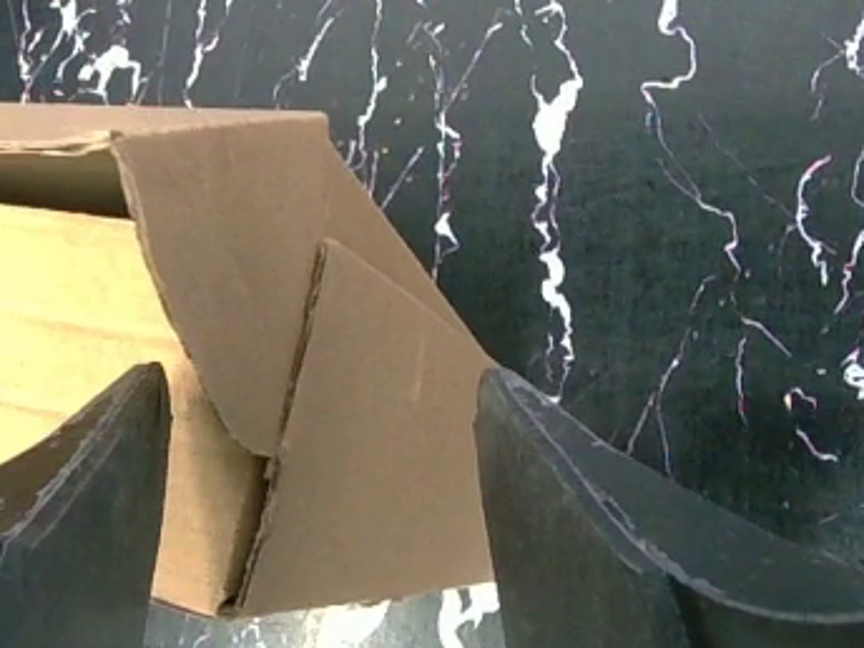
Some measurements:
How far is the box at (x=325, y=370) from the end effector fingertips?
0.015 metres, roughly.
